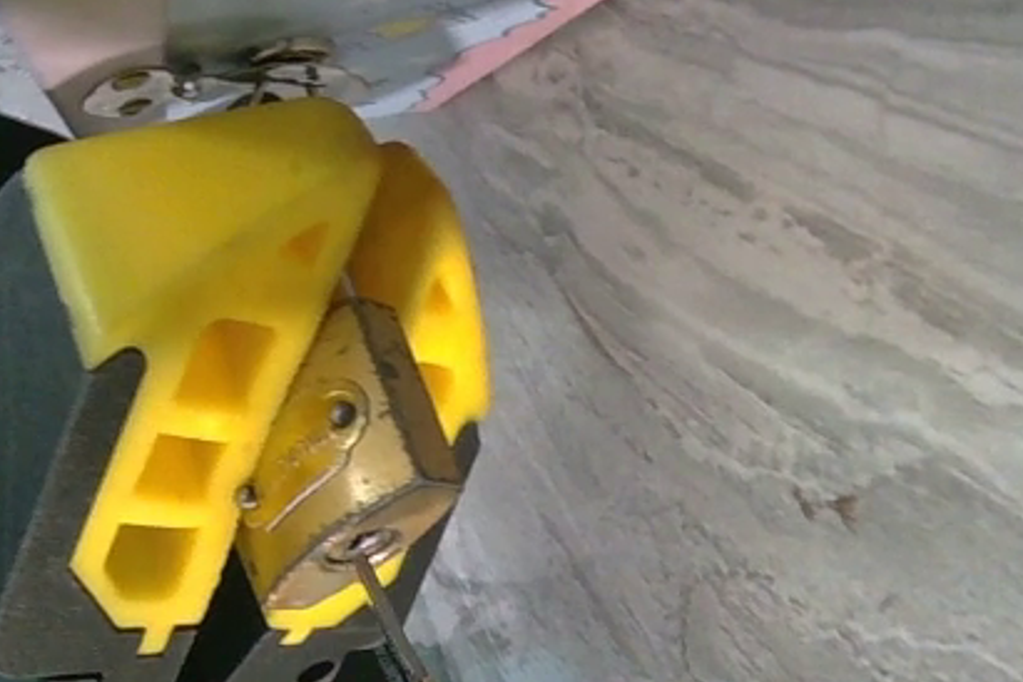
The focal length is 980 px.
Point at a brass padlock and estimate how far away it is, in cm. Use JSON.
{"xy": [362, 451], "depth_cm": 10.7}
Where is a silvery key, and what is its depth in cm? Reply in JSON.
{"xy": [387, 611], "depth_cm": 11.8}
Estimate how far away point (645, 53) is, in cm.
13.3
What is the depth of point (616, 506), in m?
0.18
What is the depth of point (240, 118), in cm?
11.2
